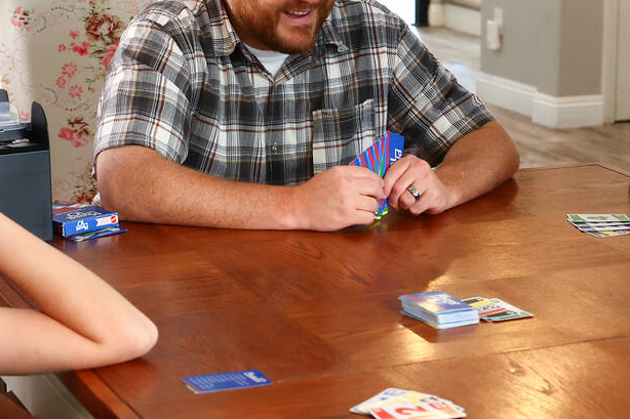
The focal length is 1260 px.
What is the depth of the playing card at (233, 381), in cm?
135.1
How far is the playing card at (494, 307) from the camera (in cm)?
155.5
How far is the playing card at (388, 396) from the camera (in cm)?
128.1
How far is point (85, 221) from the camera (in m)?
1.968
